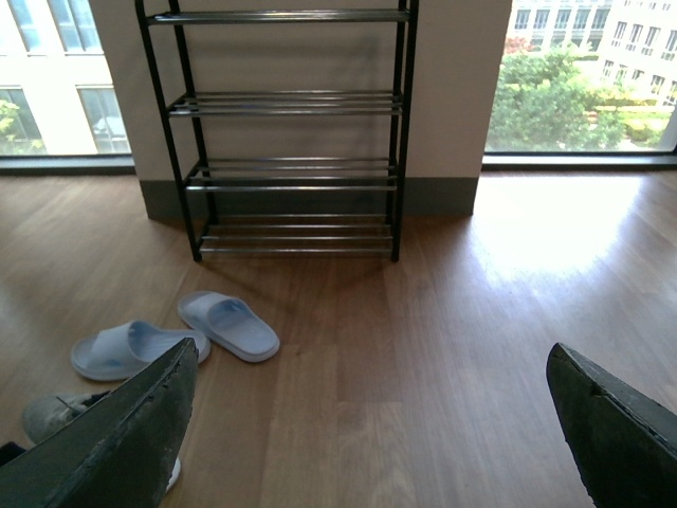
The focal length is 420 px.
How far back is point 33,110 relative to point 379,274, as seen by the camera (cm)?
Answer:
60.6
What's the distance between point 24,265 and point 169,380 (cm)?
Answer:
119.1
So how far away from us is point 385,273 in this picture (cm)?
Answer:
98.9
how far away is point 608,271 from the camera in this shot
[cm]
Answer:
99.7
What's the additional depth of point 24,265 compared with point 169,380 (cm)?
Answer:
93.8
